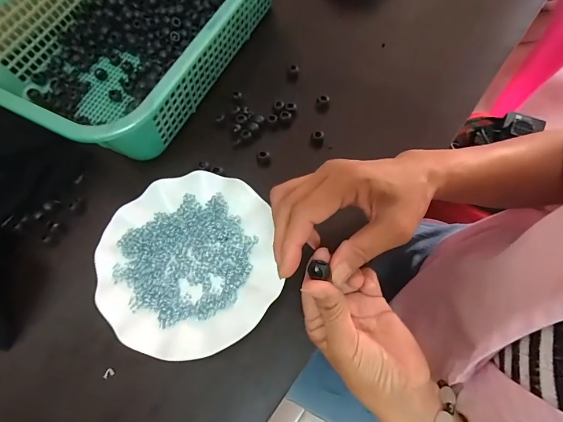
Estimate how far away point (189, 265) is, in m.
0.324
